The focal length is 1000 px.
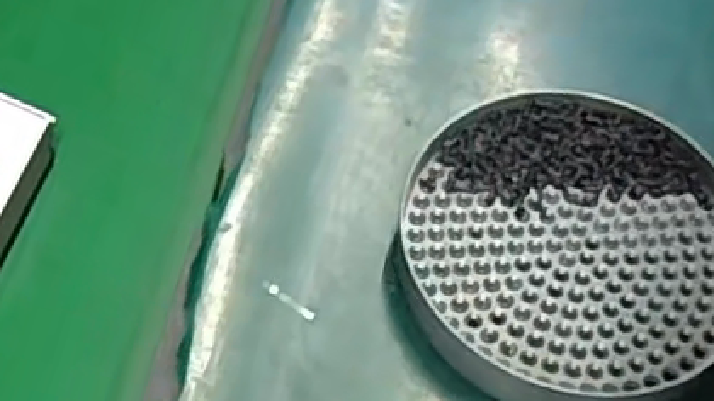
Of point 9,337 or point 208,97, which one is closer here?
point 9,337

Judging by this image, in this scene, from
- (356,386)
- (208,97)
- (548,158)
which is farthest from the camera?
(208,97)

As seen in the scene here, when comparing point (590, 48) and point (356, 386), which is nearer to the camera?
point (356, 386)

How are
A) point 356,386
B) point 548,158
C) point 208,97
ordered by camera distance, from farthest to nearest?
point 208,97 > point 548,158 > point 356,386

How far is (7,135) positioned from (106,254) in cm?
5.2

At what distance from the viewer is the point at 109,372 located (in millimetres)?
315

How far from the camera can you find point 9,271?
33.4 centimetres

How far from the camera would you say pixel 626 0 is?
0.41m

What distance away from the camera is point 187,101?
0.38 meters

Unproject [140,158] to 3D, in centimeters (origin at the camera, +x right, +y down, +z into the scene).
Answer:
(-7.7, -1.5, 36.0)

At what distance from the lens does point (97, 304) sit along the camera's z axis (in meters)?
0.33

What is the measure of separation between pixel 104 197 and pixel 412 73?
0.12 meters

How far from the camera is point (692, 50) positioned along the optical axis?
0.40 metres

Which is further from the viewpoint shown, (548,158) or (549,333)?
(548,158)

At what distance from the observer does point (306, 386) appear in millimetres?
305

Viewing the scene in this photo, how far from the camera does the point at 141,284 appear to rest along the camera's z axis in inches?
13.00

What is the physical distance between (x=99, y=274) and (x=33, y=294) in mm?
21

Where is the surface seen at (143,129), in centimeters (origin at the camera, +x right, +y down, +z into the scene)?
(-7.7, -2.6, 36.7)

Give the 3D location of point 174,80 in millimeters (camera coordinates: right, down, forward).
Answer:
(-69, -45, 381)

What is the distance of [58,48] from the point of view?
389 millimetres

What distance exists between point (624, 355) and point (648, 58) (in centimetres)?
14.4

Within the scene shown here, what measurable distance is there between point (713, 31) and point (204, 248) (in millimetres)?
228
